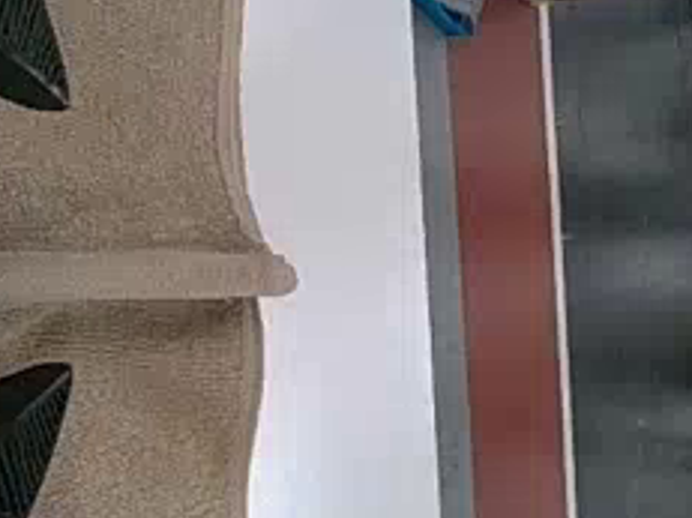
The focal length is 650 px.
**Question:** For the surface at (x=582, y=166) and the ridge @ (x=43, y=285), how much farther from the camera is the first? Answer in millimeters. No need to be exact.
**Answer:** Approx. 3035 mm

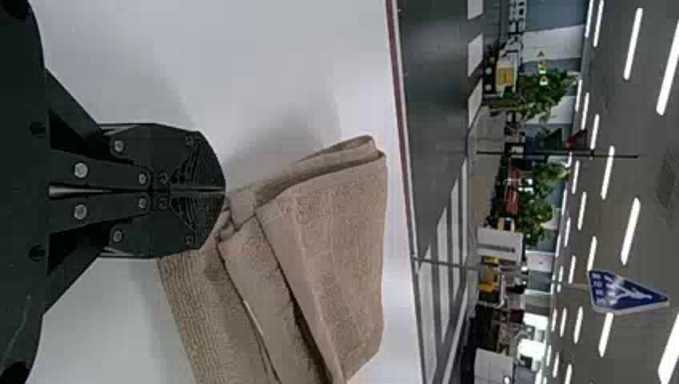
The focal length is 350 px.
**Question:** For the surface at (x=457, y=93) and the surface at (x=409, y=116), how much farther from the camera is the first? Answer in millimeters. No need to be exact.
**Answer:** Approx. 2128 mm

